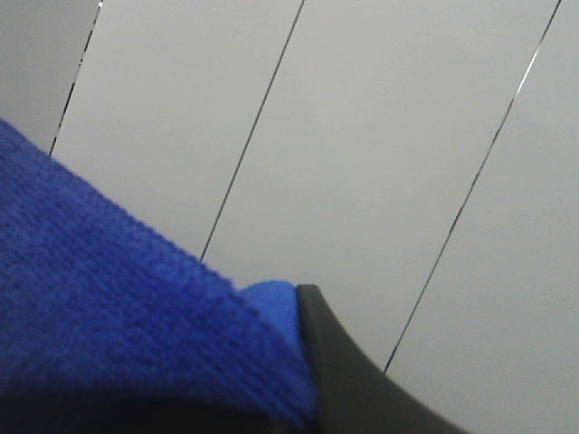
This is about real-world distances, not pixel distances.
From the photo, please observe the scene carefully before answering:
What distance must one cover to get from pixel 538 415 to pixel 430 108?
1.819 ft

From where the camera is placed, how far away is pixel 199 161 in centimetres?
89.9

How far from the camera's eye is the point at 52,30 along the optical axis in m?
0.903

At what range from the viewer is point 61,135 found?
3.176 ft

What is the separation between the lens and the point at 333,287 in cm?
84.7

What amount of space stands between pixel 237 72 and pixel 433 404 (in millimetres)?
709

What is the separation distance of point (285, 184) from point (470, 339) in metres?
0.427

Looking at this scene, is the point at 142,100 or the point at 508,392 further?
the point at 142,100

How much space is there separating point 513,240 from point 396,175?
0.725 feet

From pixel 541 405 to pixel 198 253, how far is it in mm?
671

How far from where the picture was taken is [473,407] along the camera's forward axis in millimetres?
799

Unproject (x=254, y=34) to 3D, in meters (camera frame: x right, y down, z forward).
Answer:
(-0.066, -0.315, 0.857)

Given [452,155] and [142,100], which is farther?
[142,100]

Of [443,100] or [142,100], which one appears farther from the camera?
[142,100]

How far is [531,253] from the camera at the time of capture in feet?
2.508

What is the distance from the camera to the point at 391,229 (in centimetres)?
81.5

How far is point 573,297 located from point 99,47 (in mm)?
992

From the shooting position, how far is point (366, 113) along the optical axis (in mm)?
816

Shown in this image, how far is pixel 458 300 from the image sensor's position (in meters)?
0.795

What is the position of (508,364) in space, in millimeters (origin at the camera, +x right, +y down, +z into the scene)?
(374, 279, 781)

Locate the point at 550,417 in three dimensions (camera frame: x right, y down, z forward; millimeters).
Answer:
(441, 365, 771)
